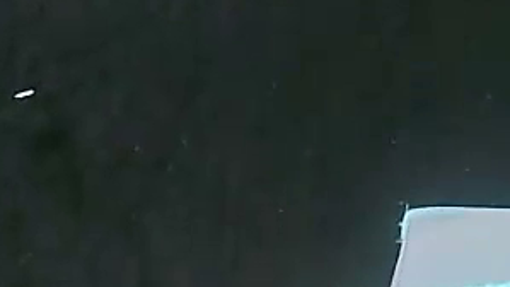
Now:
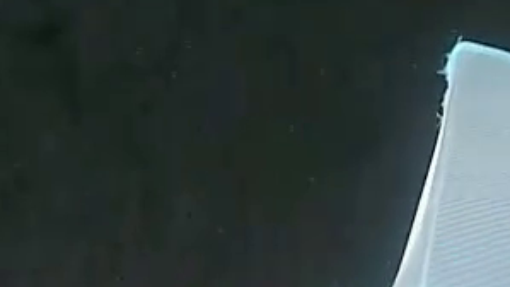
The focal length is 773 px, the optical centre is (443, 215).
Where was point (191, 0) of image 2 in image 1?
[186, 100]
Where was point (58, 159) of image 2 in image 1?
[61, 253]
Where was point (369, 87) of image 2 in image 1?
[352, 166]
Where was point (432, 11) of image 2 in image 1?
[407, 93]
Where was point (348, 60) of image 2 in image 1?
[332, 143]
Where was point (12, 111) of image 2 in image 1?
[19, 212]
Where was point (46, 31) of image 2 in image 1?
[53, 136]
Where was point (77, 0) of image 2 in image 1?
[81, 107]
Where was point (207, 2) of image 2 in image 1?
[200, 100]
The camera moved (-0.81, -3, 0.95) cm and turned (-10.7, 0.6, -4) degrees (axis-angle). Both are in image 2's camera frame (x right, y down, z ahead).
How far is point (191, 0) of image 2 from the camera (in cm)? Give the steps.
In image 1: (186, 100)
Lens distortion: small
With the camera's turn undone = (186, 100) rotated by (10.7, -0.6, 4) degrees = (178, -74)
Shift in y = -74 - 0 = -74 px
Pixels from centre = -74 - 215 = -289 px
Depth = (focal length * move down - pixels from centre * move ahead) / shift = (773 * (-3) - (-289) * 0.95) / (-74) = (-2319 - (-274.55)) / (-74) = -2044.45 / (-74) = 27.6 cm
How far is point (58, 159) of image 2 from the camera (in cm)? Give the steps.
In image 1: (61, 253)
Lens distortion: small
With the camera's turn undone = (61, 253) rotated by (10.7, -0.6, 4) degrees = (50, 80)
Shift in y = 80 - 159 = -79 px
Pixels from centre = 80 - 215 = -135 px
Depth = (focal length * move down - pixels from centre * move ahead) / shift = (773 * (-3) - (-135) * 0.95) / (-79) = (-2319 - (-128.25)) / (-79) = -2190.75 / (-79) = 27.7 cm
